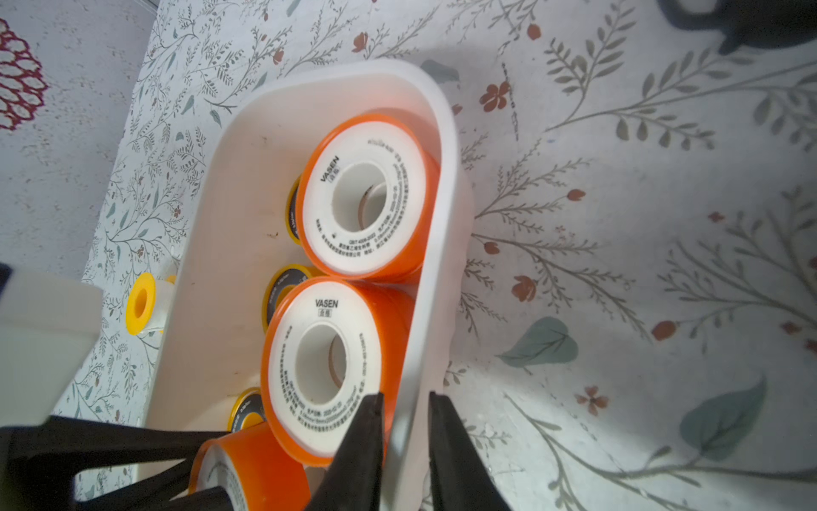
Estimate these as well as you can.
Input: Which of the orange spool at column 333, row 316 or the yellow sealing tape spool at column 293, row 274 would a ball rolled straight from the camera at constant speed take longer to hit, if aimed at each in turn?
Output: The yellow sealing tape spool
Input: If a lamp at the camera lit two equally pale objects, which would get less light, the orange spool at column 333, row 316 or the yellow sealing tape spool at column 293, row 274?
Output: The yellow sealing tape spool
